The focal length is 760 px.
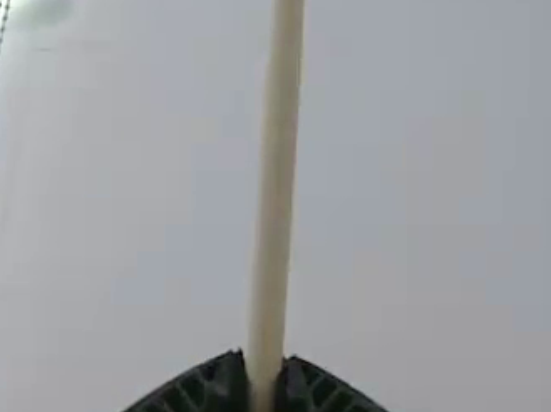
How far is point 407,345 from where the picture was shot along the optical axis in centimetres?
45.2

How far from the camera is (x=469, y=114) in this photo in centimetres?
48.2

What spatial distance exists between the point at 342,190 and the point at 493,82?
117 mm

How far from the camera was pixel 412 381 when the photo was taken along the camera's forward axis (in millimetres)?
445

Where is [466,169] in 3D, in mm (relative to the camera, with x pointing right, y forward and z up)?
(119, 471, 22)

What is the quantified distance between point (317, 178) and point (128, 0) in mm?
258

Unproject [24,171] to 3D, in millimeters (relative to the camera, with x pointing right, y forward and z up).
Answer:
(-208, 638, 28)

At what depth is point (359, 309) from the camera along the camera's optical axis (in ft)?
1.547

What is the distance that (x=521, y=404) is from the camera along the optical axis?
1.362 ft

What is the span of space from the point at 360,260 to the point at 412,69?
13.5 centimetres

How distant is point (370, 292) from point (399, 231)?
0.042 metres

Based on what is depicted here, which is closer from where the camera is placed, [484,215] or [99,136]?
[484,215]

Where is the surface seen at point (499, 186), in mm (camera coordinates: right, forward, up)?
(136, 458, 12)

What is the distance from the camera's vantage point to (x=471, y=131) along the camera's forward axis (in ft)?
1.568

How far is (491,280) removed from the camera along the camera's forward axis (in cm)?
44.2

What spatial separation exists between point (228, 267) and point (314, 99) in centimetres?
13.2

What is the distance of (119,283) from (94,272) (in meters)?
0.026

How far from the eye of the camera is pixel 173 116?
0.586 metres

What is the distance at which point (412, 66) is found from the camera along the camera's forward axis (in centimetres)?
51.2
